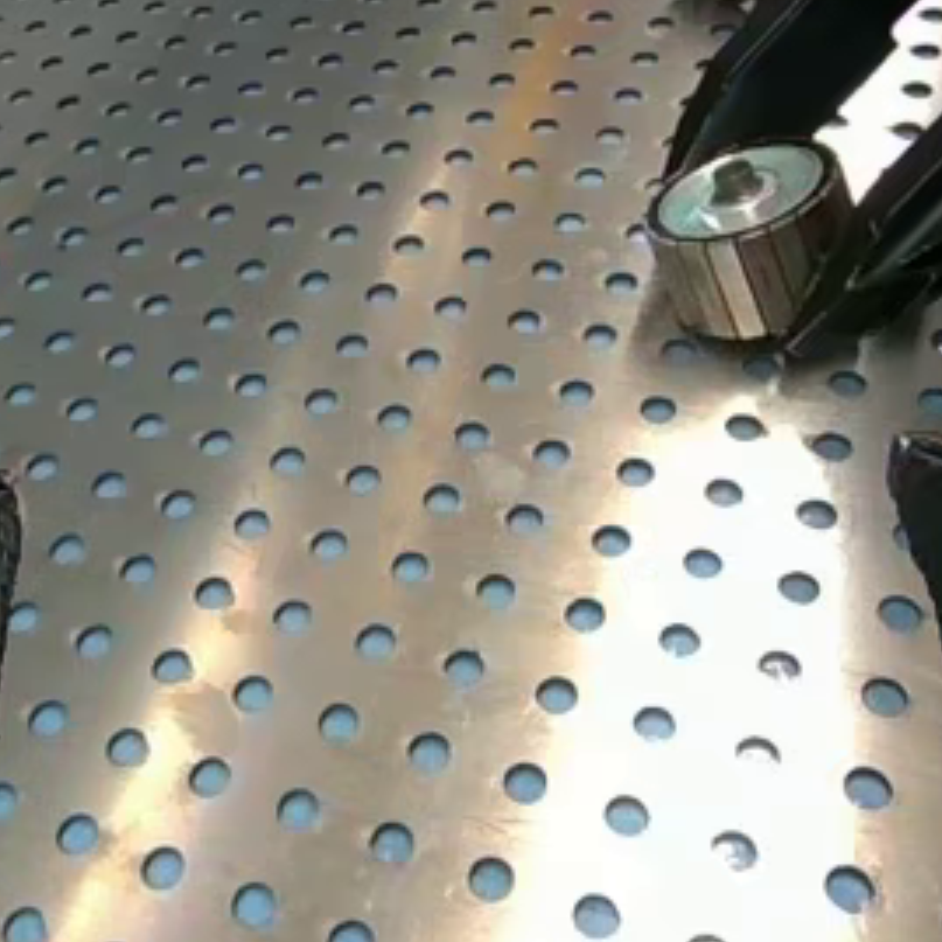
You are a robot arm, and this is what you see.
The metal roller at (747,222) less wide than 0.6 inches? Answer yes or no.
No
